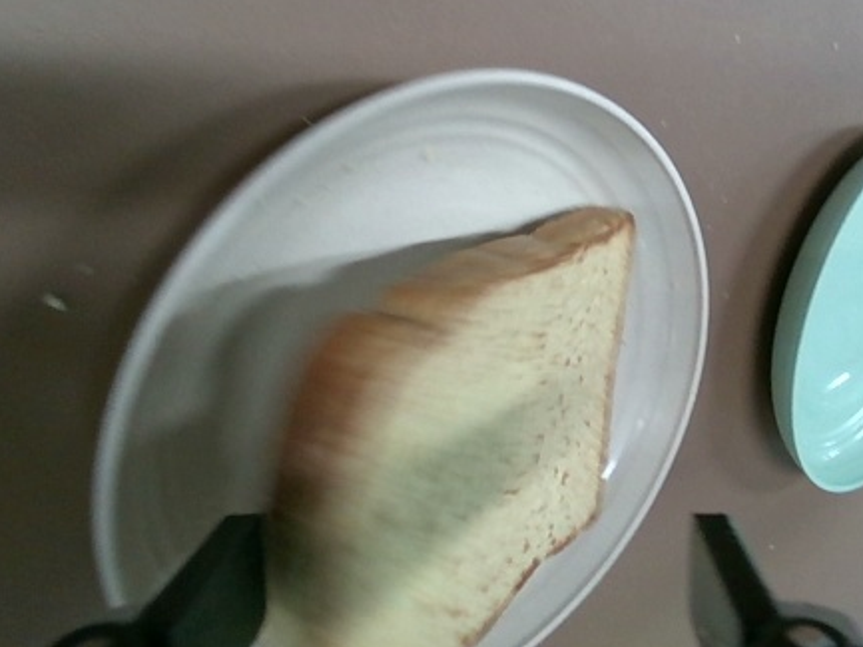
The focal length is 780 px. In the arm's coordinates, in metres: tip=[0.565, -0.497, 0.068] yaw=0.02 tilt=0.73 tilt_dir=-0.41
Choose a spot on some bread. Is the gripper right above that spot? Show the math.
Bread: at (483, 395)
Spot straight below the gripper: (435, 493)
Offset right in the image ≈ 0.020 m
Offset up in the image ≈ 0.014 m
Image right, in the arm's axes = (cos(yaw), sin(yaw)) = (cos(0.02), sin(0.02)) = (1.000, 0.020)
Image up, in the arm's axes = (-sin(yaw), cos(yaw)) = (-0.020, 1.000)
Move = offset right * image right + offset up * image up = 0.020 * (1.000, 0.020) + 0.014 * (-0.020, 1.000) = (0.020, 0.014) m
Goal = tip + move = (0.565, -0.497) + (0.020, 0.014) = (0.585, -0.483) m
Distance to move = sqrt(0.020^2 + 0.014^2) = 0.024 m
Lined up (within 0.02 m)? 0.024 >= 0.02, so no
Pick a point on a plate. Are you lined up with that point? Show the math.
Plate: at (383, 156)
Spot straight below the gripper: (435, 493)
Offset right in the image ≈ 0.023 m (as if seen from straight overhead; perspective puts the point's pixel left of the landing spot)
Offset up in the image ≈ 0.065 m
Image right, in the arm's axes = (cos(yaw), sin(yaw)) = (cos(0.02), sin(0.02)) = (1.000, 0.020)
Image up, in the arm's axes = (-sin(yaw), cos(yaw)) = (-0.020, 1.000)
Move = offset right * image right + offset up * image up = 0.023 * (1.000, 0.020) + 0.065 * (-0.020, 1.000) = (0.022, 0.065) m
Goal = tip + move = (0.565, -0.497) + (0.022, 0.065) = (0.587, -0.432) m
Distance to move = sqrt(0.022^2 + 0.065^2) = 0.069 m
Lined up (within 0.02 m)? 0.069 >= 0.02, so no
